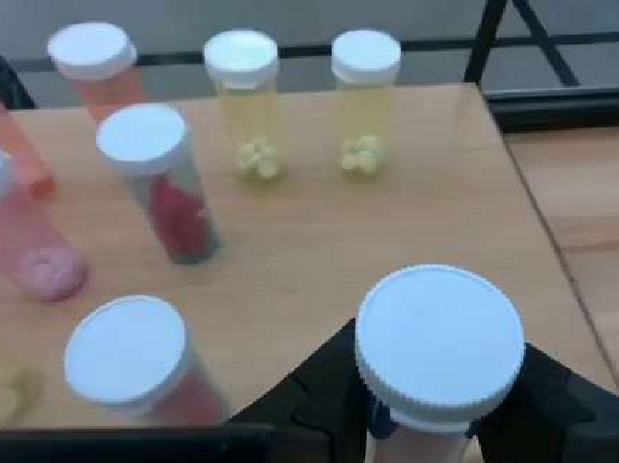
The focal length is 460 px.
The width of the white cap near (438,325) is 1.1 inches.
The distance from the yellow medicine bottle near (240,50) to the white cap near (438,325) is 5.5 inches.
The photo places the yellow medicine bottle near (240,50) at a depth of 6.6 inches.
